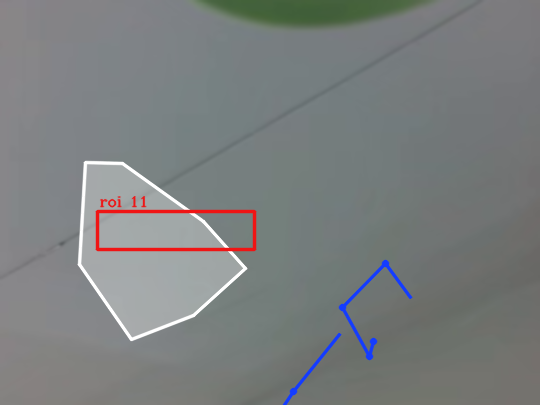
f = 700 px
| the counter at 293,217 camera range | 81.6cm |
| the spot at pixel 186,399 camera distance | 131.2cm |
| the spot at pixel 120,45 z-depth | 55.1cm |
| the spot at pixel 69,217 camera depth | 71.9cm |
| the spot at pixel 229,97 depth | 62.4cm |
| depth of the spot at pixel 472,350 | 119.1cm |
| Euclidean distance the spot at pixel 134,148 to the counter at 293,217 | 23.6cm |
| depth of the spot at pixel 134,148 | 65.1cm |
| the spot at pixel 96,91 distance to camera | 58.4cm |
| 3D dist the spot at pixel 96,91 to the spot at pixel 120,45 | 5.3cm |
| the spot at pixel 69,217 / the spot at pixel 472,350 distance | 76.0cm |
